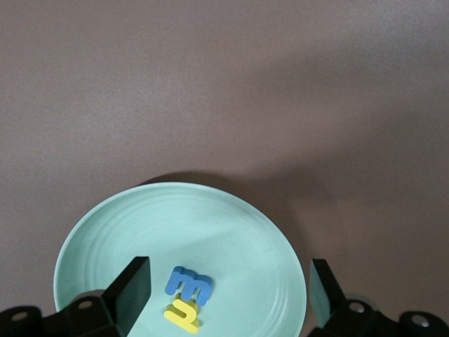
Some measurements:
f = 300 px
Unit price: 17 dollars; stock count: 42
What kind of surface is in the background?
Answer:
A plain brownish-grey surface
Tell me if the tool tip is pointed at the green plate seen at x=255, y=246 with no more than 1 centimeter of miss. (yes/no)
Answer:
no
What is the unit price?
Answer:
17 dollars
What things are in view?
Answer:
A pale green plate, a blue letter-shaped piece, a yellow piece shaped like a 2, and two black gripper fingers.
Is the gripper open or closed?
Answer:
Open
